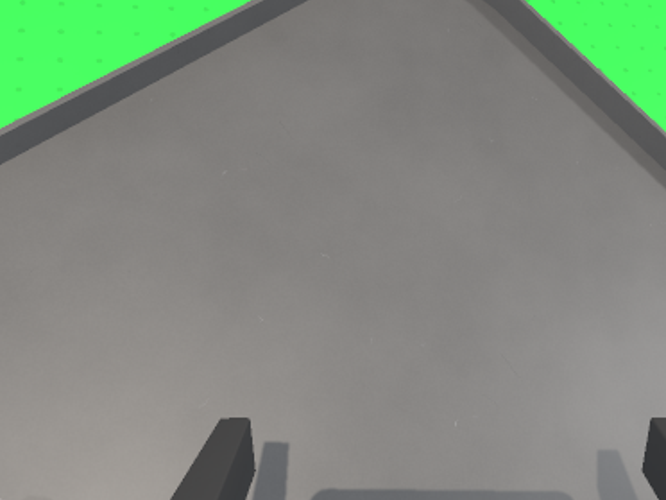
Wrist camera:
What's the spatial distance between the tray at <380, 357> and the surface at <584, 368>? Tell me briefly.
Somewhere around 6.6cm.
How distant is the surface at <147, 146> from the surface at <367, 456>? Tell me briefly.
11.5cm or so.
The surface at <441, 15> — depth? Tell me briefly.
24.1cm or so.
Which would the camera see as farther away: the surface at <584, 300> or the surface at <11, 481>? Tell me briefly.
It's the surface at <584, 300>.
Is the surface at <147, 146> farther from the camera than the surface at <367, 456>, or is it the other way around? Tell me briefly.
The farther one is the surface at <147, 146>.
